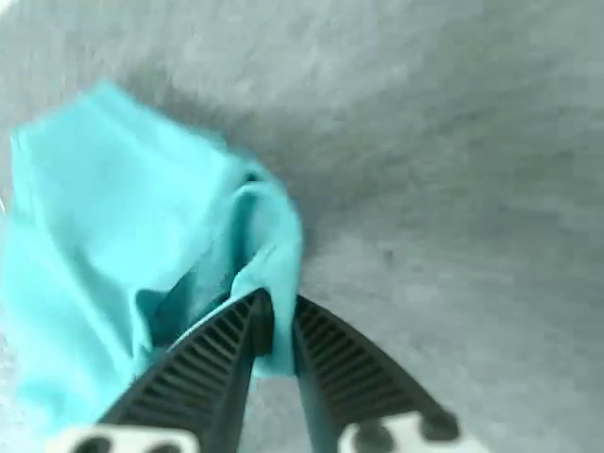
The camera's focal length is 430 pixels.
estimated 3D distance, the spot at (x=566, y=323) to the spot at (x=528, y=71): 95 mm
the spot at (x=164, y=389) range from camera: 91 mm
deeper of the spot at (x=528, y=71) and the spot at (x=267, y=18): The spot at (x=267, y=18)
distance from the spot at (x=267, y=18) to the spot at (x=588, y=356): 188 mm
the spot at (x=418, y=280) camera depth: 174 mm
